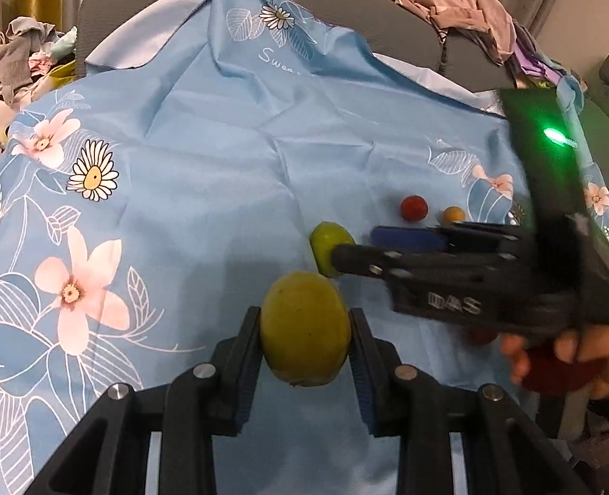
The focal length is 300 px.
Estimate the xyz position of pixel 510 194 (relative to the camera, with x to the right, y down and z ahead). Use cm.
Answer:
(27.4, -6.9, 31.7)

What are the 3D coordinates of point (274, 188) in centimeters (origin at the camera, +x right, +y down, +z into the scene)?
(-2.3, -4.5, 21.7)

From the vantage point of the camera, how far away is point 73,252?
16.6 centimetres

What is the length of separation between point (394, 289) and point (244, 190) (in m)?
0.139

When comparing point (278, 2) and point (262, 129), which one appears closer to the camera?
point (262, 129)

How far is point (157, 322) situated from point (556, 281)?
21.2 centimetres

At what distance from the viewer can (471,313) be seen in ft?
0.338

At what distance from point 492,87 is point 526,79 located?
17.3 centimetres

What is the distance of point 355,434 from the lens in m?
0.149

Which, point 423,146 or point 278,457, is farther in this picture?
point 423,146

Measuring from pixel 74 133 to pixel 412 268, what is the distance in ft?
1.028

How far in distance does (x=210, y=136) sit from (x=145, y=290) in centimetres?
15.0

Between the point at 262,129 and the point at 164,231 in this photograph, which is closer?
the point at 164,231

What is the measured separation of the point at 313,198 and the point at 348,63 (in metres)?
0.363

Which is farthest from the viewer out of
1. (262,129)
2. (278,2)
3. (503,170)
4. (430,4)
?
(430,4)

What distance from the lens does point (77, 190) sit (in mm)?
187

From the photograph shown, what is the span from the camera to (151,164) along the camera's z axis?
214 mm

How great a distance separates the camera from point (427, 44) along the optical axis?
49.8 centimetres

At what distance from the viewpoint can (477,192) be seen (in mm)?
325

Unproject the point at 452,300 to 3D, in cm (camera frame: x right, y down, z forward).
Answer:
(6.0, 2.2, 10.7)

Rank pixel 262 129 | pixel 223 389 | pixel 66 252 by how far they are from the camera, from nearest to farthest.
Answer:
pixel 223 389
pixel 66 252
pixel 262 129

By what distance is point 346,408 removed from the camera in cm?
15.9

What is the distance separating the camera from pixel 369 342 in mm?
95
